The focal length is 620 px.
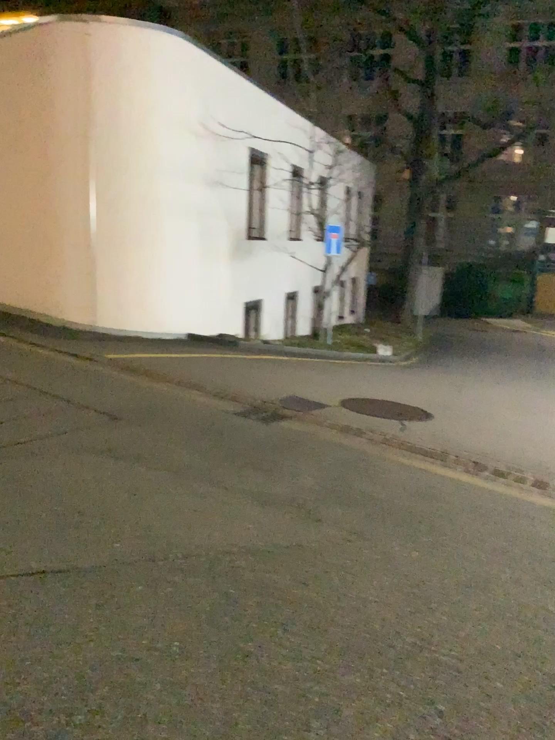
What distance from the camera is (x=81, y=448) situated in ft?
15.0

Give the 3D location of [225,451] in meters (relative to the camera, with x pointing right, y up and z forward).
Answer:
(-0.40, -0.70, 4.82)

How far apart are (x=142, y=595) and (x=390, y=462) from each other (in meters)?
2.57

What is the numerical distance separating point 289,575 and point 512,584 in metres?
1.16

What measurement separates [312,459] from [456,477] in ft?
3.60

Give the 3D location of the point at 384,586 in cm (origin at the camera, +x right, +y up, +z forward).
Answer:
(54, -111, 305)

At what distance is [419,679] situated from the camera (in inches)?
95.1

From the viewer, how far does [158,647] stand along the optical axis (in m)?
2.46

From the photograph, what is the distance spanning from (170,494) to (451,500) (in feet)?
6.20

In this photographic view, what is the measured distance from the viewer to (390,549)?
3.43 m

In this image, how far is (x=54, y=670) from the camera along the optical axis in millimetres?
2293

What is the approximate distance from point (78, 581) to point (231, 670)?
3.00 feet

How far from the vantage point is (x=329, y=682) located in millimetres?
2348

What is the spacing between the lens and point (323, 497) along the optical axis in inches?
161

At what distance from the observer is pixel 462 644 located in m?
2.65

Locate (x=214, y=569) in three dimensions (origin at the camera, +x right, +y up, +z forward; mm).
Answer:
(-311, -1035, 3068)

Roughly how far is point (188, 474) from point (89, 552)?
4.02 ft

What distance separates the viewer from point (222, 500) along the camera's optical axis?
3912mm
